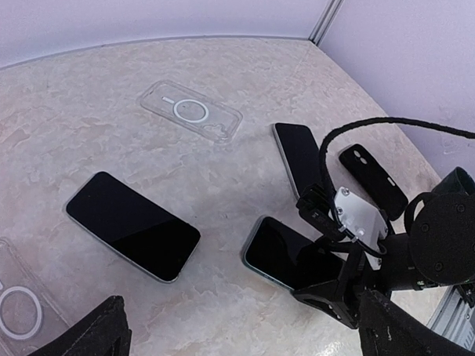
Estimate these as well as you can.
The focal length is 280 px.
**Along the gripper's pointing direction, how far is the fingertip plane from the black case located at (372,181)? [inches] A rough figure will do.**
approx. 13 in

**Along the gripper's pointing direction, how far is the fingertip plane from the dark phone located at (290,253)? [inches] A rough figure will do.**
approx. 7 in

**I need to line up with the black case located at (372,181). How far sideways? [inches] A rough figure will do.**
9 in to the right

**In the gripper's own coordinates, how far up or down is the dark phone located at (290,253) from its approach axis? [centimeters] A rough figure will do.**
14 cm down

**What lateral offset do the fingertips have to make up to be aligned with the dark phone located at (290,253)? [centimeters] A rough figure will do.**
6 cm to the right

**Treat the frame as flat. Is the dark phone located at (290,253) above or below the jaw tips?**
above

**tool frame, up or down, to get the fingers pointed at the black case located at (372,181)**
down

